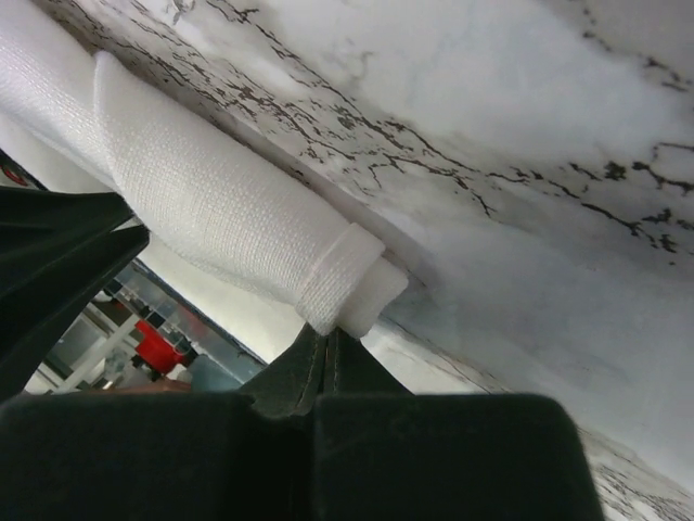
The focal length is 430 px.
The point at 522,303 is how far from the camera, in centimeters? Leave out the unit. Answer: 8.8
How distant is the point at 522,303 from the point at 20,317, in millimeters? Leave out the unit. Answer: 196
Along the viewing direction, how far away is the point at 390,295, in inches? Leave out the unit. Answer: 4.1
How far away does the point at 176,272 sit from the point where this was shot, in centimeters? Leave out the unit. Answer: 22.6
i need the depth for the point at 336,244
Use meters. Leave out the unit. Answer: 0.097
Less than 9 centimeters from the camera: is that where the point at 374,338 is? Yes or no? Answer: no
